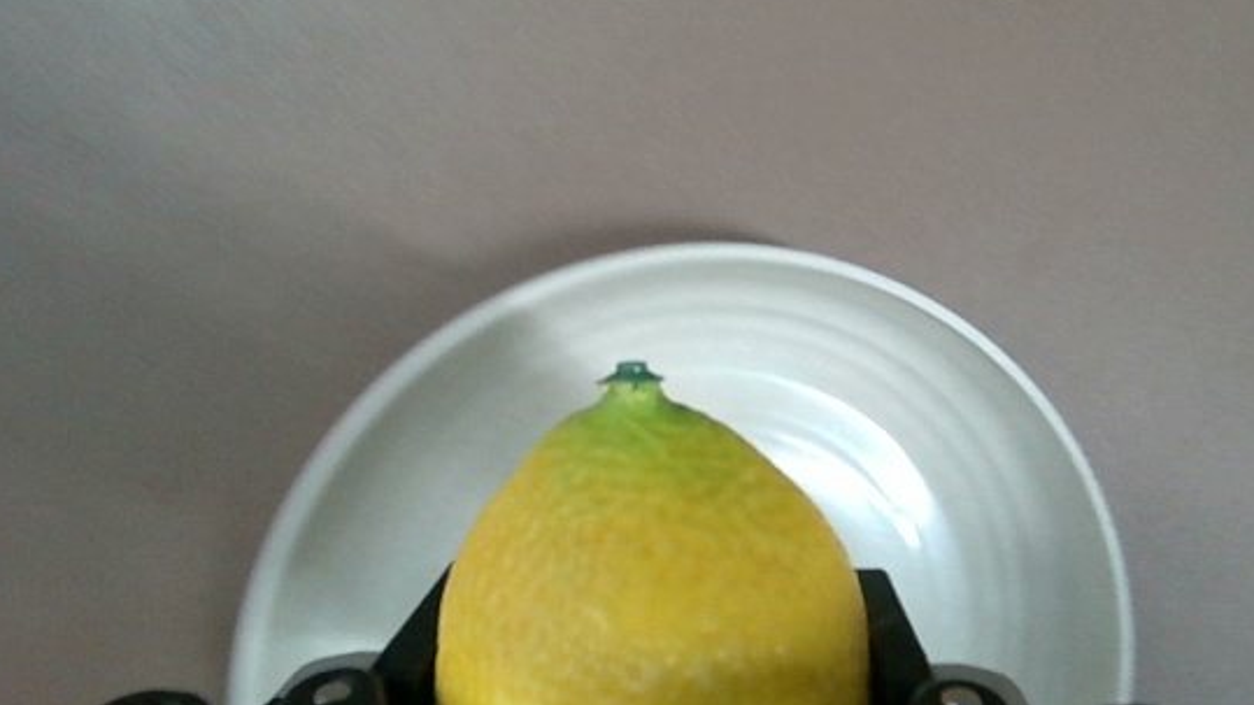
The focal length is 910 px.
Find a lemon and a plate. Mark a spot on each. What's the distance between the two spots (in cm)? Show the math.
Lemon: pixel (650, 573), depth ≈ 11.2 cm
Plate: pixel (999, 445), depth ≈ 21.4 cm
Difference in the image plane ≈ 7.4 cm
Depth difference = 21.4 - 11.2 = 10.2 cm
Total distance = sqrt(difference in the image plane^2 + depth difference^2) = sqrt(7.4^2 + 10.2^2) = 12.6 cm
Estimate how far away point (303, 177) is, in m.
0.199
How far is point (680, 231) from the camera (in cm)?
21.4
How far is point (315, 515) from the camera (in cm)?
18.3
